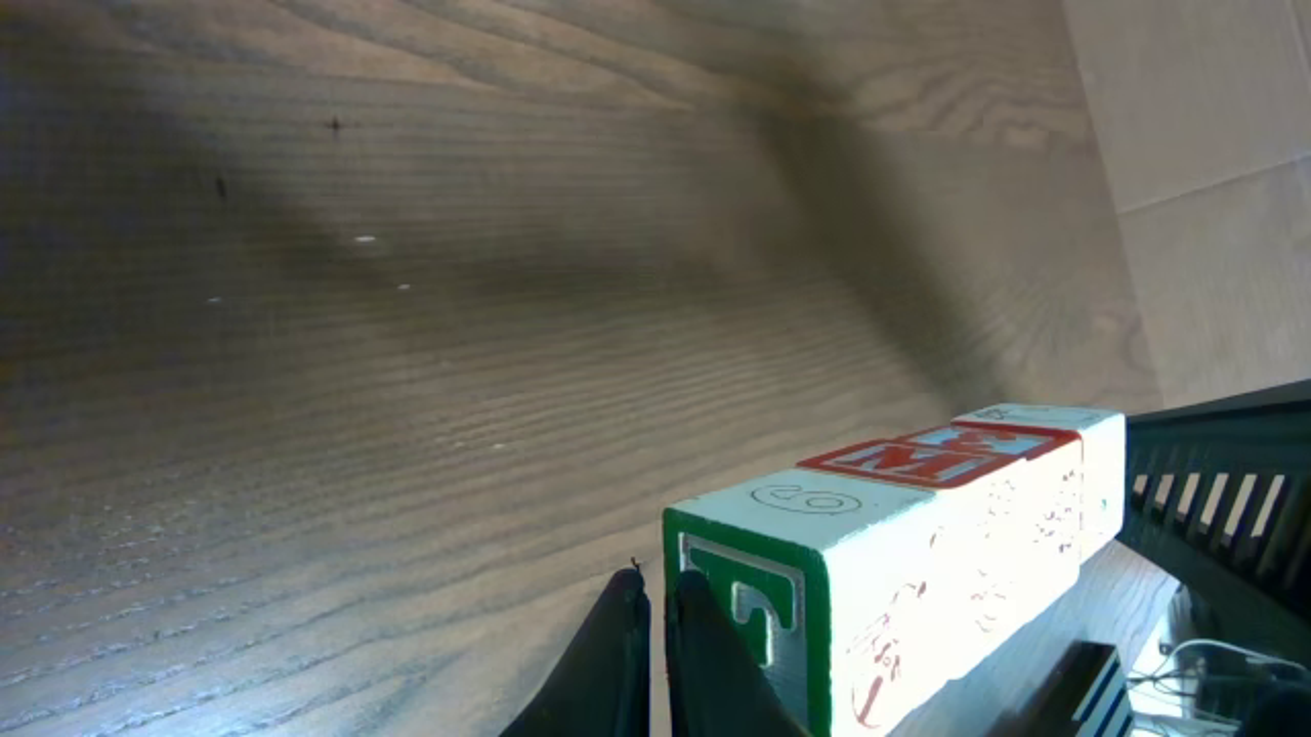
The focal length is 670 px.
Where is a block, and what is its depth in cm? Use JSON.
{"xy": [881, 555], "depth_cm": 9.1}
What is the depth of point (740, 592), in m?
0.090
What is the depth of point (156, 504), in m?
0.160
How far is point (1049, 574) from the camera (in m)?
0.127
